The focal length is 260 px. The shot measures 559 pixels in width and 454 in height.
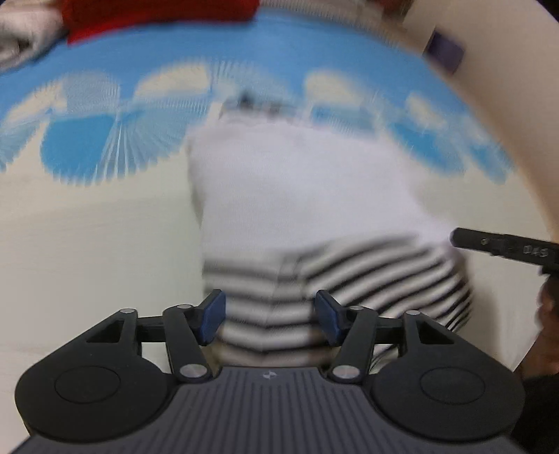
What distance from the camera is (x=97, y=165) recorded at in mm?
248

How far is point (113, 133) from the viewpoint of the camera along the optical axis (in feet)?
0.909

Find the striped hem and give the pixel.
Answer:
[349,276]

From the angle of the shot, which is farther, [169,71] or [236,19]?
[236,19]

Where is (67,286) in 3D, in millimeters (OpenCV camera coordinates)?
(-186, 47, 178)

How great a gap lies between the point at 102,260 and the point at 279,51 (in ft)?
1.916

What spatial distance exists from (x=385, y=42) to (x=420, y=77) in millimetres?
379

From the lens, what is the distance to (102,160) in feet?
0.830

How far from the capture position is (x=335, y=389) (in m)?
0.054

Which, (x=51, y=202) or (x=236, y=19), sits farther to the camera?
(x=236, y=19)

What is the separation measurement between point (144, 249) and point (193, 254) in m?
0.047

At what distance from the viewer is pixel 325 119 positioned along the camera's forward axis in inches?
15.54

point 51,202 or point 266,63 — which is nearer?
point 51,202

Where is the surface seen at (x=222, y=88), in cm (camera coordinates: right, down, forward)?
(-8.3, -23.9, 37.7)

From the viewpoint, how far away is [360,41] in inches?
30.77

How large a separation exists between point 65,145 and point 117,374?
1.122 ft

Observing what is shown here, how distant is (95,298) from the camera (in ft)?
0.600

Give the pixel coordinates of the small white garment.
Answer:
(300,182)

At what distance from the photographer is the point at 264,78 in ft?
1.394

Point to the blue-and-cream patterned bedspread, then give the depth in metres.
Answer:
[87, 244], 0.203 metres
